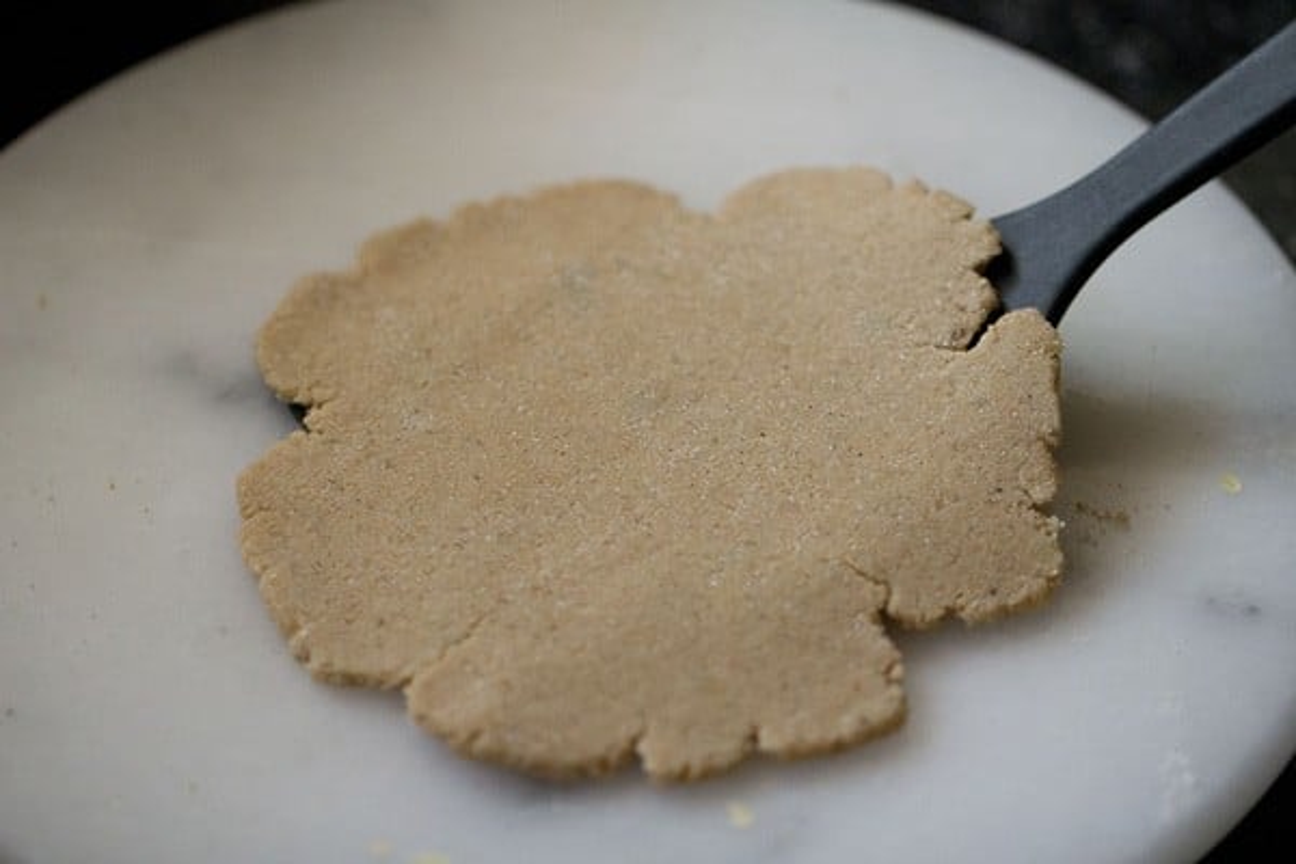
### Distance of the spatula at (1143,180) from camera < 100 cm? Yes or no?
yes

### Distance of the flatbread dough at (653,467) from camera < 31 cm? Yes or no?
no

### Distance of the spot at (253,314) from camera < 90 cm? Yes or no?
yes

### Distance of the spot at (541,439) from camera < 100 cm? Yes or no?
yes

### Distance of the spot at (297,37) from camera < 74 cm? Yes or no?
yes

